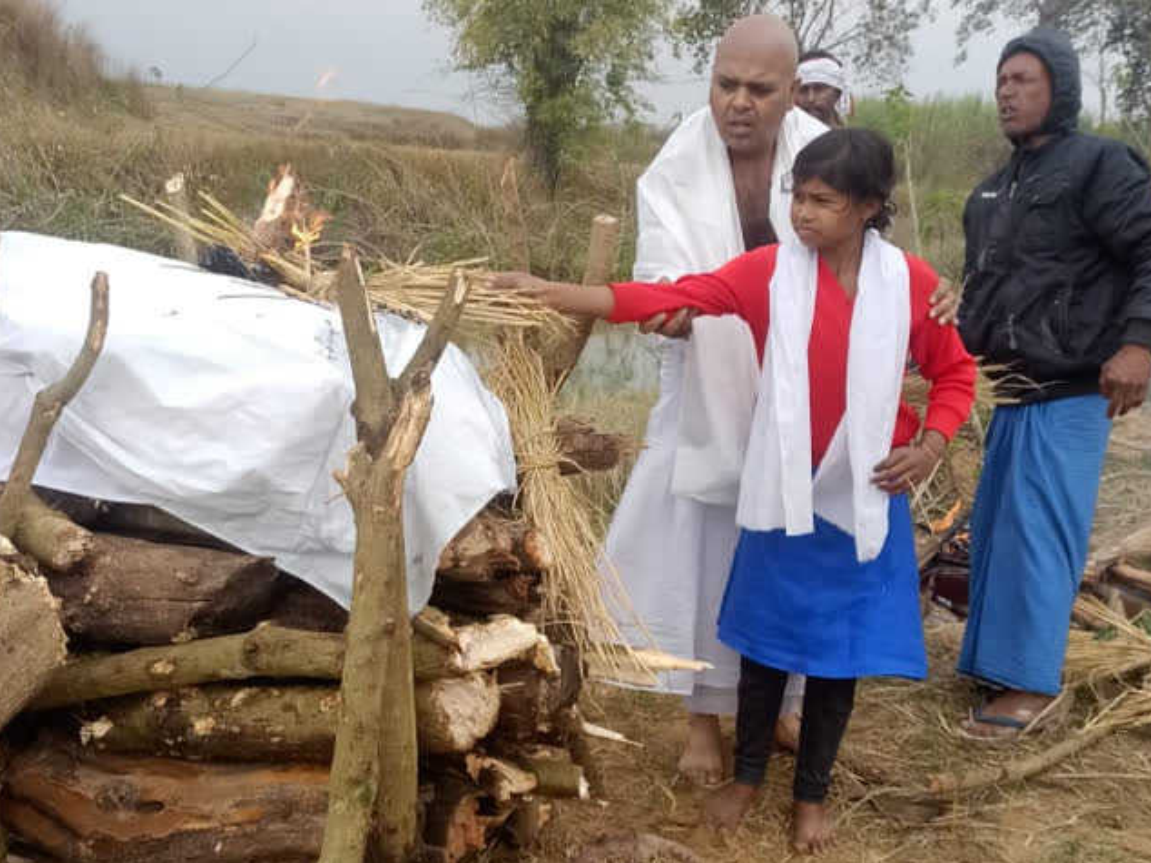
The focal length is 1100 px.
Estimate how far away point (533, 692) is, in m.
2.301
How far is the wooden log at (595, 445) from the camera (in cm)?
284.8
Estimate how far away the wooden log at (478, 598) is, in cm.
239.1
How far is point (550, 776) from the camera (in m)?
2.453
